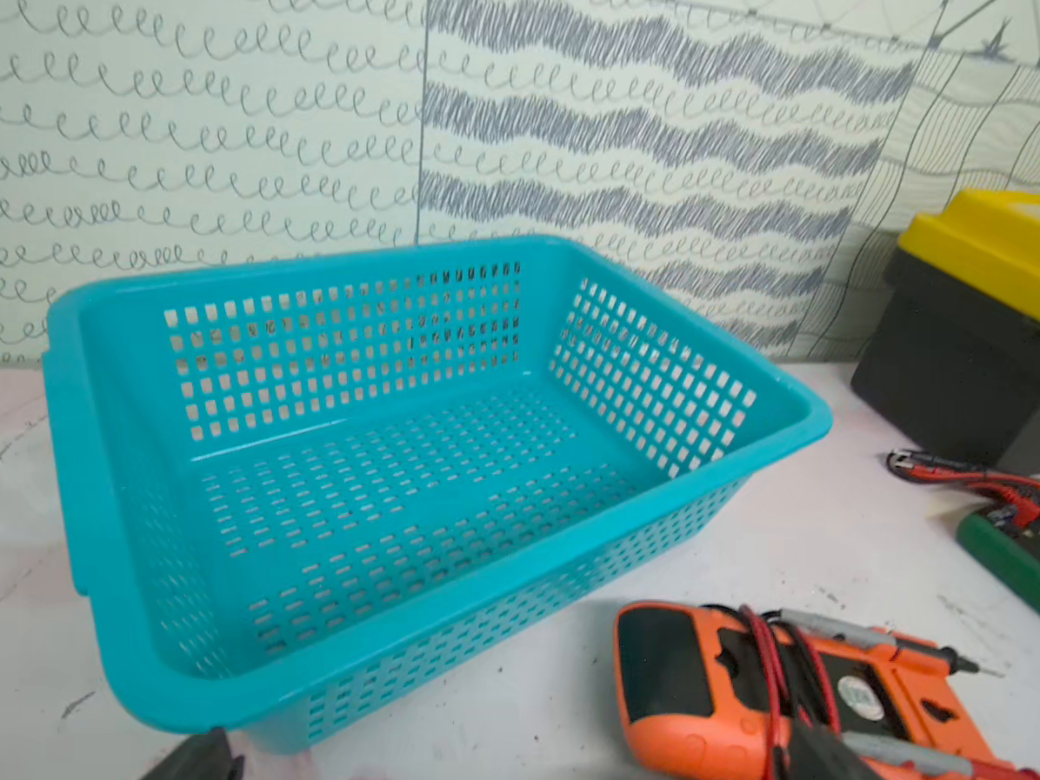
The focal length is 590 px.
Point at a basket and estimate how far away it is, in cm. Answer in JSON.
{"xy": [371, 450], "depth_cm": 40.0}
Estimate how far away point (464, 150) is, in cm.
44.1
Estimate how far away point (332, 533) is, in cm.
34.2
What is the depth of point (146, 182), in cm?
40.3
